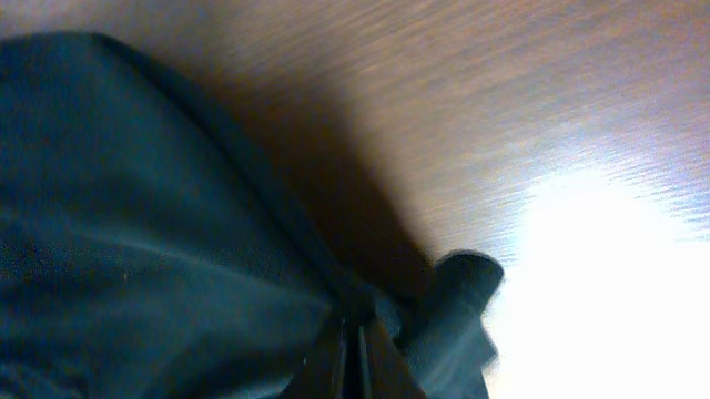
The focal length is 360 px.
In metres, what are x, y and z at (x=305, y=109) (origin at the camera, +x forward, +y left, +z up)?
(0.238, 0.030, 0.059)

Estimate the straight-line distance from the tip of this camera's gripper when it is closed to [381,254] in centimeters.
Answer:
16.4

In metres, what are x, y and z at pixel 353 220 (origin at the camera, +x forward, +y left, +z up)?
(0.254, -0.001, -0.015)

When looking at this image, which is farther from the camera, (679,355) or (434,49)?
(679,355)

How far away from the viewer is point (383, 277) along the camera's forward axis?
0.861ft

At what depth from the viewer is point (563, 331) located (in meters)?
0.239

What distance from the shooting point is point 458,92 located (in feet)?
0.717

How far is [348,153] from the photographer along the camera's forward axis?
0.241 m

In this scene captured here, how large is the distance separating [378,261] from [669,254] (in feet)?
0.601

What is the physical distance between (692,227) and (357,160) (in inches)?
8.20

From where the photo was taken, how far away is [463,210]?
238mm

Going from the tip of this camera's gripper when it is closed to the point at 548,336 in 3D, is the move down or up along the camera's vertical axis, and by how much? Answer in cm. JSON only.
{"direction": "down", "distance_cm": 6.0}

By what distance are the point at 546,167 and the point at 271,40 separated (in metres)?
0.191

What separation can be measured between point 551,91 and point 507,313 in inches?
5.92

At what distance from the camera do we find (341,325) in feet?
0.272

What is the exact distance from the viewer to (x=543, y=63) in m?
0.206

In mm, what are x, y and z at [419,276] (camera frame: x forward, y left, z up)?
(257, -49, -56)

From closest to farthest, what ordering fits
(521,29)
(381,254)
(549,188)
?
1. (521,29)
2. (549,188)
3. (381,254)

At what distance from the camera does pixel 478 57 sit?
211 millimetres

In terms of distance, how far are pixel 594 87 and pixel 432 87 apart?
91 mm

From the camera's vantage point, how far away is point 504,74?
211 mm

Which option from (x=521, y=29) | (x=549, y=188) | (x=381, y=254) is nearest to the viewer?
(x=521, y=29)

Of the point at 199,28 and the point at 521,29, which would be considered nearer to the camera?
the point at 521,29

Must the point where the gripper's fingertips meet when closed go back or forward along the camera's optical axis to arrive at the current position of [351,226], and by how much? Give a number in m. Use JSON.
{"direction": "forward", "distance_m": 0.161}

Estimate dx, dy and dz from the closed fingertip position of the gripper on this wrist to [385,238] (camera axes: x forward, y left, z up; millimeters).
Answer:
(159, -24, 6)

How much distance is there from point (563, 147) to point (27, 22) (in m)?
0.374

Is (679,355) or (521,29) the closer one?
(521,29)
